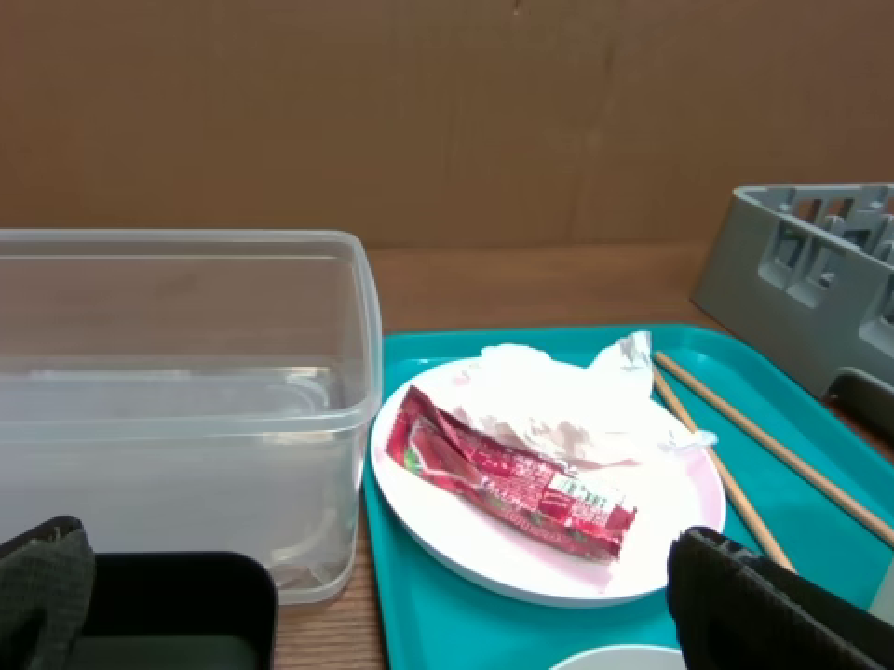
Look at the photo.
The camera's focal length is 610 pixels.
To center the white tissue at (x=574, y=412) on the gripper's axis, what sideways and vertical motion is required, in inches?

Go 4.5 in right and 5.0 in down.

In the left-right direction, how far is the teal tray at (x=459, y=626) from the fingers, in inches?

Just about 1.3 in right.

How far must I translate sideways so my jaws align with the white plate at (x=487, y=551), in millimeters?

Something like 51 mm right.

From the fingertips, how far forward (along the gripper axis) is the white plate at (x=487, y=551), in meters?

0.149 m or so.

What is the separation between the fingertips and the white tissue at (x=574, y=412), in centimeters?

Distance is 28.9 cm.

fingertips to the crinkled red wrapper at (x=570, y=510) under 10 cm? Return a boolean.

False

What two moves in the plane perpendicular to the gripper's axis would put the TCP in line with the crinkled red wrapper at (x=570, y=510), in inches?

Shift 3.7 in right and 5.6 in down.

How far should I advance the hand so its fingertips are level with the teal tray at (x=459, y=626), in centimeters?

About 11.2 cm, forward only.

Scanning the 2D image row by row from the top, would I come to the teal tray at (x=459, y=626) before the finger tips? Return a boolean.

False.

